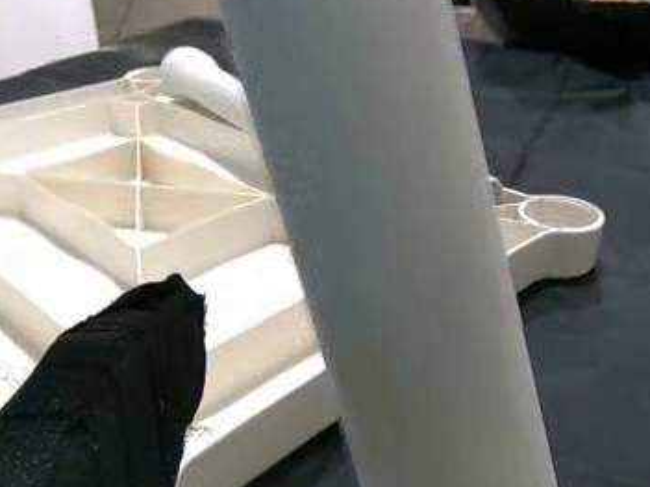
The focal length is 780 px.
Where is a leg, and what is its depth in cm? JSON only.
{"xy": [382, 258], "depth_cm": 11.0}
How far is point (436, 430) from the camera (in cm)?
11.7
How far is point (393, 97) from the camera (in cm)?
10.5
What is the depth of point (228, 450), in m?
0.33
